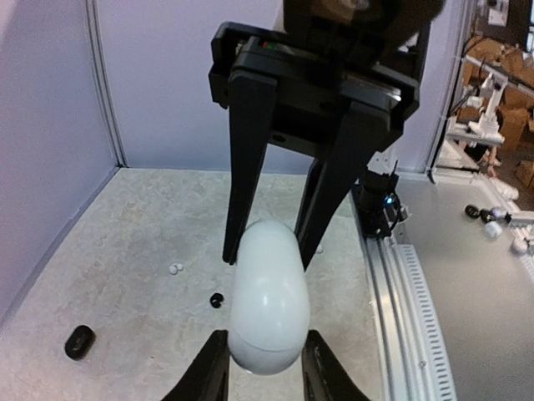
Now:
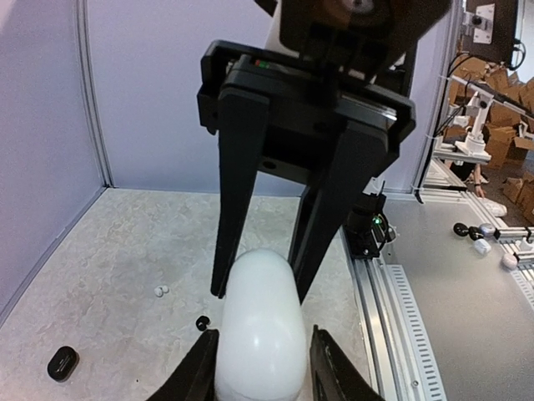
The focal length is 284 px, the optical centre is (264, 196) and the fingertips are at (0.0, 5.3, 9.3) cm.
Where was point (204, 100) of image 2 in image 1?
[215, 79]
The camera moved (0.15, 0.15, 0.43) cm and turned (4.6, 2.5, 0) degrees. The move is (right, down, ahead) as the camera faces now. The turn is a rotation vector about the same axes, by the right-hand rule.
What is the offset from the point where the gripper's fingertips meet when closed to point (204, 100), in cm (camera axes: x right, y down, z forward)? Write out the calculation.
Match in image 1: (215, 79)
Lens distortion: small
Corrected for the turn = (215, 79) rotated by (-4.6, -2.5, 0) degrees = (204, 104)
Disparity in y = 104 − 100 = 4 px, too small to triangulate
Estimated depth ≈ 13.1 cm
Right of the camera ≈ -3.0 cm
Down from the camera ≈ -4.7 cm
Offset = (right, down, depth) − fingertips = (-3.0, -4.7, 13.1) − (0.0, 5.3, 9.3) = (-3.0, -10.0, 3.8) cm
Between the fingers? no
